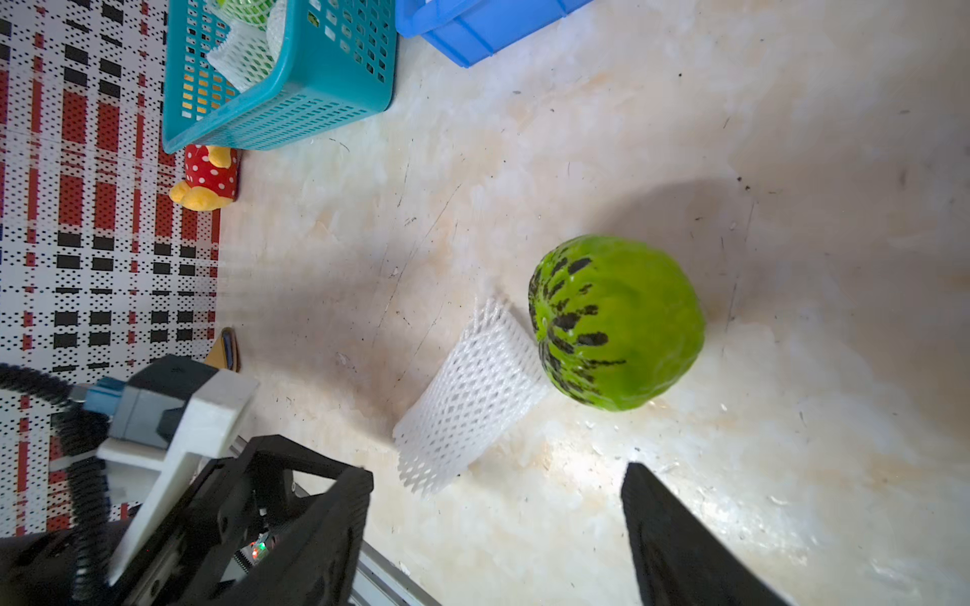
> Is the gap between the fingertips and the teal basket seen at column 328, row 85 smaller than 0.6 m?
Yes
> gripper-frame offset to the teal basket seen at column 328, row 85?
Left: 0.126 m, up: 0.108 m, forward: 0.239 m
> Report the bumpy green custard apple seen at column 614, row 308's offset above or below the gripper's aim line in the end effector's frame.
Up: 0.027 m
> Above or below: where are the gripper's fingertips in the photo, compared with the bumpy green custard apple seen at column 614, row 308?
Below
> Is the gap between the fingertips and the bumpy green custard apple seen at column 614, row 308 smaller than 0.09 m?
Yes
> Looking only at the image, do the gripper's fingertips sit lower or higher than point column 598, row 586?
Higher
